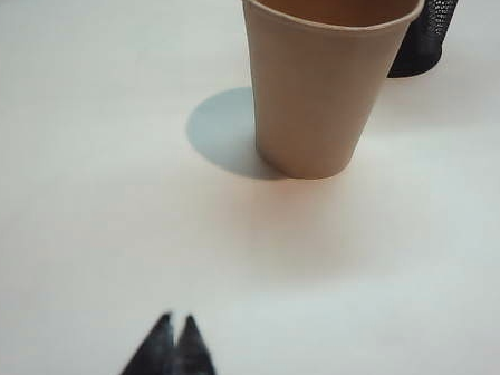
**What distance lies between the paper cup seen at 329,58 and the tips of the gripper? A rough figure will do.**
13 cm

